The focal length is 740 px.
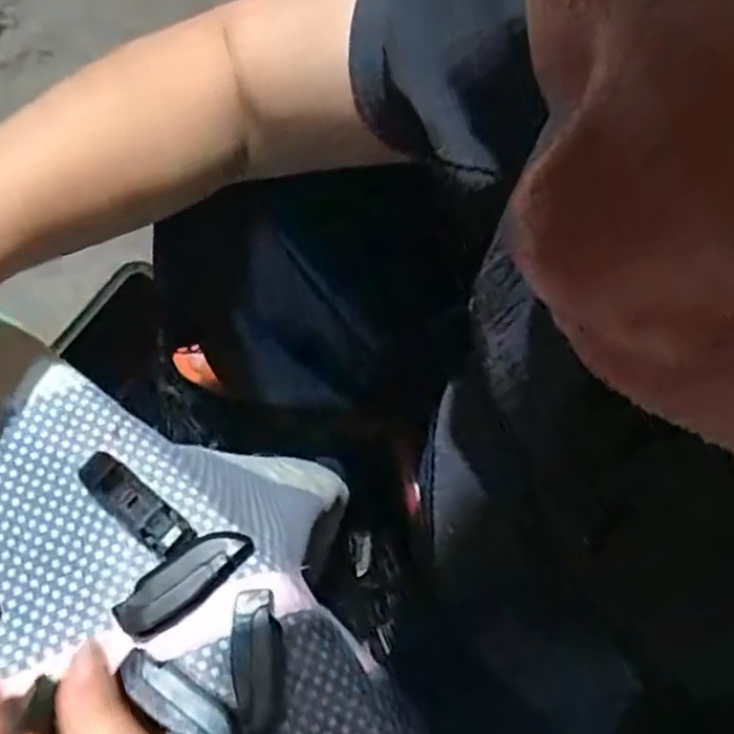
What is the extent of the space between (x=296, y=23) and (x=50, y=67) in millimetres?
1337

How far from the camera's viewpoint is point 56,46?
1.460m

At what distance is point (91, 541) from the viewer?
30.0cm

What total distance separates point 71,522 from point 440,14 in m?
0.248

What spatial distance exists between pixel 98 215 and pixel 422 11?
152mm

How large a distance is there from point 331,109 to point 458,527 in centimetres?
25.8

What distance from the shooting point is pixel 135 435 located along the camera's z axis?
1.045 ft

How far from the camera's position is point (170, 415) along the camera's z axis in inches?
38.30

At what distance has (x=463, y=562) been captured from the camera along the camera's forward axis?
45.0cm

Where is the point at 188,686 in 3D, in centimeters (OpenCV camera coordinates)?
(-6.8, 12.1, 27.9)

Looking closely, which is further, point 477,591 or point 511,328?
point 477,591

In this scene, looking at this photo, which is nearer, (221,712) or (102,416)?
(221,712)

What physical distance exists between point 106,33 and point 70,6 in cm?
10.9

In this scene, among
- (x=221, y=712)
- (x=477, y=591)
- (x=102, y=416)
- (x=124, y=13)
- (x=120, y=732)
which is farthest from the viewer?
(x=124, y=13)

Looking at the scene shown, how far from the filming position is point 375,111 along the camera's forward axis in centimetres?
30.9

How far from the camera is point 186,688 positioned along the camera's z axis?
10.95 inches

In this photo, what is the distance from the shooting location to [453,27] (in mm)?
274

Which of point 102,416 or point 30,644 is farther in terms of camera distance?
point 102,416

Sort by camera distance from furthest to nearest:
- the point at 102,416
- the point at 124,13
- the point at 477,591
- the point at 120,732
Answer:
the point at 124,13
the point at 477,591
the point at 102,416
the point at 120,732

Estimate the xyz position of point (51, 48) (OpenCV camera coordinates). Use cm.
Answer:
(-62.1, -62.8, 145.0)

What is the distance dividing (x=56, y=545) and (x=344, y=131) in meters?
0.228

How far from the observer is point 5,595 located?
0.293 m

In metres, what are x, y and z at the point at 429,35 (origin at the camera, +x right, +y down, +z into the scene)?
(0.024, -0.127, 0.281)
